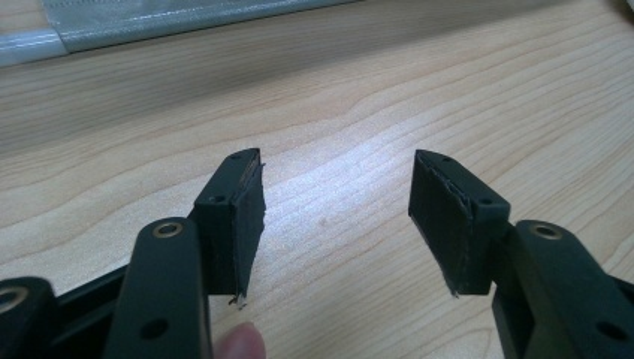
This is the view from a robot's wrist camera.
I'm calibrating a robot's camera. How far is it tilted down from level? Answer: 61 deg
